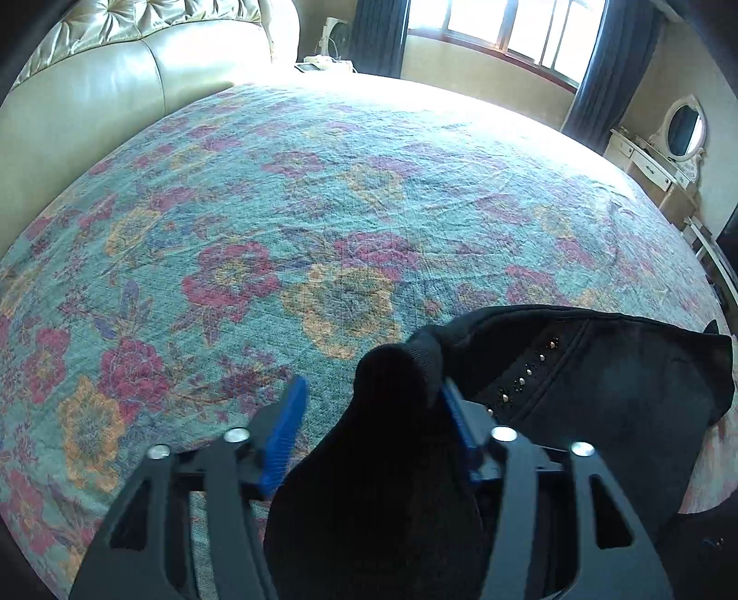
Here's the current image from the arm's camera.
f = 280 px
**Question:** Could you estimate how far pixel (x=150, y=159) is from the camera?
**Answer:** 11.8 inches

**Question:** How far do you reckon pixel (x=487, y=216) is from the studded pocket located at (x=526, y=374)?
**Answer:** 7.8 inches

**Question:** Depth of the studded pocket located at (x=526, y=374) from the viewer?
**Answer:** 6.7 inches

